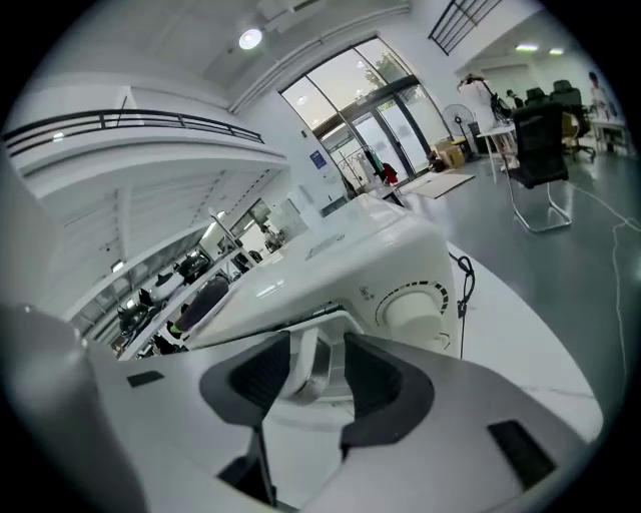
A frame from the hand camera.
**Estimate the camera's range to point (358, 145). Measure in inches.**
138 in.

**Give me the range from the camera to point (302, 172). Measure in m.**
3.90 m.

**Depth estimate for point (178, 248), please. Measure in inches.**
48 in.

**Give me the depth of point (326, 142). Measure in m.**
3.57 m.

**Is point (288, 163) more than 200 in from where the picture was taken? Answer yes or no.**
No.

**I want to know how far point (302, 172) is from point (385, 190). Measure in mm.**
3180 mm.

